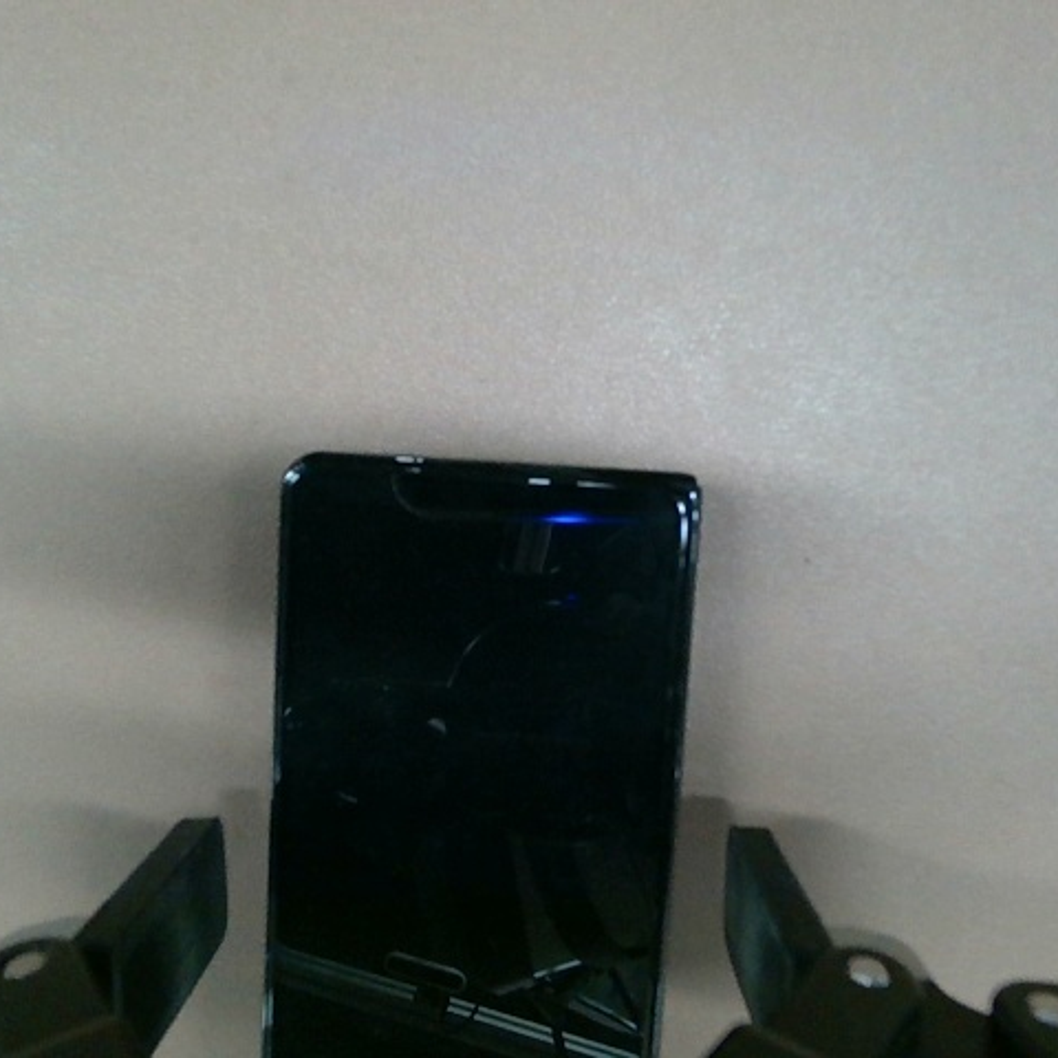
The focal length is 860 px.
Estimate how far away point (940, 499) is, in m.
0.151
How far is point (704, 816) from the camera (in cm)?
15.8
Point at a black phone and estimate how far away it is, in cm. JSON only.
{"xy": [486, 616], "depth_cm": 13.7}
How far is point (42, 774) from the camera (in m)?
0.163
